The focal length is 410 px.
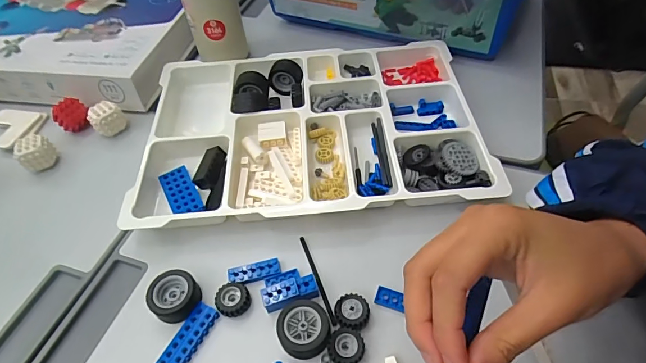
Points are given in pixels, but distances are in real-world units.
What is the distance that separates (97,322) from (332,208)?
23.7 cm

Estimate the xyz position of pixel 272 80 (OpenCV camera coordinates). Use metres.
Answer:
(-0.064, -0.129, 0.519)

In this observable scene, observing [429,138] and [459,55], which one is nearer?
[429,138]

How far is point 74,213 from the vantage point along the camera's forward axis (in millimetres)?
451

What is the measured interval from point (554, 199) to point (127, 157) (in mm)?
453

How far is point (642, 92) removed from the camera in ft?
2.560

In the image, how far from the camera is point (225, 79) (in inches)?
22.01

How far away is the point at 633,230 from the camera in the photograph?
0.241 m

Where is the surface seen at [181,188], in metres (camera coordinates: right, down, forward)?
(-0.154, 0.008, 0.444)

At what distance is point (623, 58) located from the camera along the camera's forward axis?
1550mm

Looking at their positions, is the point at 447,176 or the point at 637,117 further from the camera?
the point at 637,117

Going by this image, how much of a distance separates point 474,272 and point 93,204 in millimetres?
421

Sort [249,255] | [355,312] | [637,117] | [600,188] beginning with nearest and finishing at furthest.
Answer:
[600,188]
[355,312]
[249,255]
[637,117]

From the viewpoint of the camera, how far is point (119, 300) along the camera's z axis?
0.382 m

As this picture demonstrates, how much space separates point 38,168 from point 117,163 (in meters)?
0.088

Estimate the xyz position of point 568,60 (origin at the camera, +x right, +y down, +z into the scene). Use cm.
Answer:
(92.0, -45.3, 152.8)

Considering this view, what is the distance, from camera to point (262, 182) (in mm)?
446

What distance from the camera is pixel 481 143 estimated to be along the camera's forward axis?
1.414 ft

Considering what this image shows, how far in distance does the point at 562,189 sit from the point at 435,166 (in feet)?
0.466

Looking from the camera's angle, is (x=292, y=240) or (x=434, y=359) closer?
(x=434, y=359)

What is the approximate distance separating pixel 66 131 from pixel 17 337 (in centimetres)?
26.3

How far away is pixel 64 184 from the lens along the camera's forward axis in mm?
477

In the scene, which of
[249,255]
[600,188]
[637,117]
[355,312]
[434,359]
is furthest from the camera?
[637,117]
